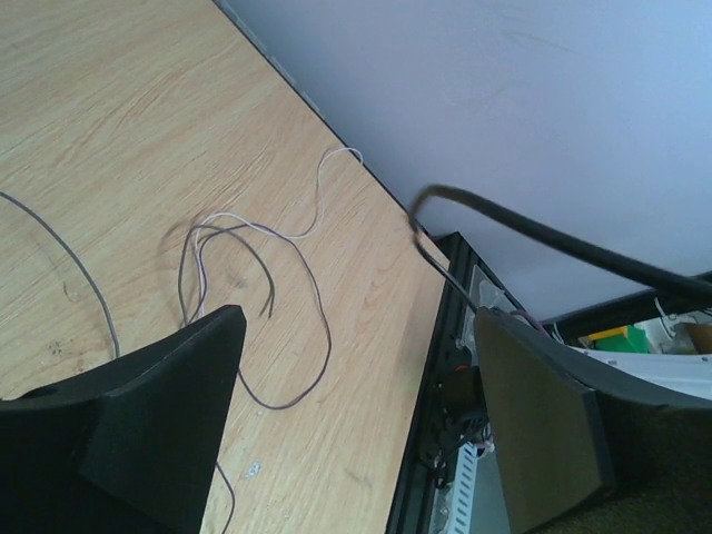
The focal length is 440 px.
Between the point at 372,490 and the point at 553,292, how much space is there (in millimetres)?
531

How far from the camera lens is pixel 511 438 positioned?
0.113 meters

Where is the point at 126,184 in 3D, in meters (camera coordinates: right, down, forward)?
(-0.202, -0.072, 0.391)

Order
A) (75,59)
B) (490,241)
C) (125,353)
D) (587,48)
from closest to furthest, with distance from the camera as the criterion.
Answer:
(125,353)
(75,59)
(587,48)
(490,241)

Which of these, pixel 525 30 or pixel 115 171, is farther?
pixel 525 30

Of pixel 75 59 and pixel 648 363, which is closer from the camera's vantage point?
pixel 75 59

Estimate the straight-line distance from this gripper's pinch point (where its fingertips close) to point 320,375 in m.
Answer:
0.327

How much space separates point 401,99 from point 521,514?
622 millimetres

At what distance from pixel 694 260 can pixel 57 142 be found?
852 millimetres

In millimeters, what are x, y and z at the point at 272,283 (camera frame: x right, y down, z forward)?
(-84, 19, 463)

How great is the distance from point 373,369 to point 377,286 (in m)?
0.115

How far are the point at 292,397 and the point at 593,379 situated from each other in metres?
0.378

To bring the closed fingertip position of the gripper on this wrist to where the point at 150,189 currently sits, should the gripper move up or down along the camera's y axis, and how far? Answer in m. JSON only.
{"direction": "up", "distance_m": 0.088}

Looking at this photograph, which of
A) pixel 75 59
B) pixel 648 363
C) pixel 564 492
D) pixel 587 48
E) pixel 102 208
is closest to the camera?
pixel 564 492

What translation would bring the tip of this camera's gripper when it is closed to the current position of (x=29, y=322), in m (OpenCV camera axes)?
(-0.220, 0.023, 0.156)

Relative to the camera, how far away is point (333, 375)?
1.551 feet

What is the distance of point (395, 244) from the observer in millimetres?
643

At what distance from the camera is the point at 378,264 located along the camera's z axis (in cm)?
59.8

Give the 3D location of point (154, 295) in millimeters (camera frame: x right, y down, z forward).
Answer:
(-168, 26, 372)

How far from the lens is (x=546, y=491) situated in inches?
3.58

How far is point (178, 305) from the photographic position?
38.5 cm

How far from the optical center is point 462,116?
2.083 feet

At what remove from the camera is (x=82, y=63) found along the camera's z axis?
0.405 meters

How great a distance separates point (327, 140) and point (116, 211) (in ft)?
1.060

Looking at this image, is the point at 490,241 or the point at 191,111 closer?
the point at 191,111

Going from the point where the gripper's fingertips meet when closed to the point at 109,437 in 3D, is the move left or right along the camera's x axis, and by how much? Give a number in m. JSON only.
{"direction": "left", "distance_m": 0.034}

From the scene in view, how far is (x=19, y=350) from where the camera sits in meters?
0.296
